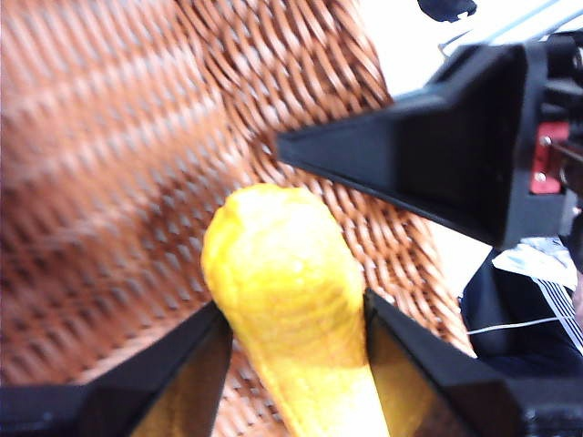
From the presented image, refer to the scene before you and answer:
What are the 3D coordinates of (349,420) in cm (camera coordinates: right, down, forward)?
(2.0, 7.8, 16.2)

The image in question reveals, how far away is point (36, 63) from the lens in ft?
0.543

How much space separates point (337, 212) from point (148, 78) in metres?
0.110

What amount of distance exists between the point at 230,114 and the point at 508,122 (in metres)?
0.124

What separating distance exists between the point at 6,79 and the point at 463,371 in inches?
7.32

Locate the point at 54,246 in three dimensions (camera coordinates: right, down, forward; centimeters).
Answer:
(-9.7, 1.1, 16.5)

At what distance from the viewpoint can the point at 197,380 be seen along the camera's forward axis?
126 mm

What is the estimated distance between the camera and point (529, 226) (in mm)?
170

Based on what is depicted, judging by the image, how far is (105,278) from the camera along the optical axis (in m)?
0.175

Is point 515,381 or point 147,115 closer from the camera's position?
point 515,381

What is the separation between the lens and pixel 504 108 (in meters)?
0.164

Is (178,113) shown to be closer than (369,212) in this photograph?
Yes

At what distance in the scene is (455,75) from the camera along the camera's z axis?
175mm

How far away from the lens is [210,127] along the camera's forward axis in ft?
0.657

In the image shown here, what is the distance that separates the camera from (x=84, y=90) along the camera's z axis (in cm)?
17.4

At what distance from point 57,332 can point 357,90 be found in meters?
0.162

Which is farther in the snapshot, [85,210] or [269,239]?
[85,210]

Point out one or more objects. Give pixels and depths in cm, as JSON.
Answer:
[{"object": "yellow corn cob", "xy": [287, 291], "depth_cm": 13.3}]
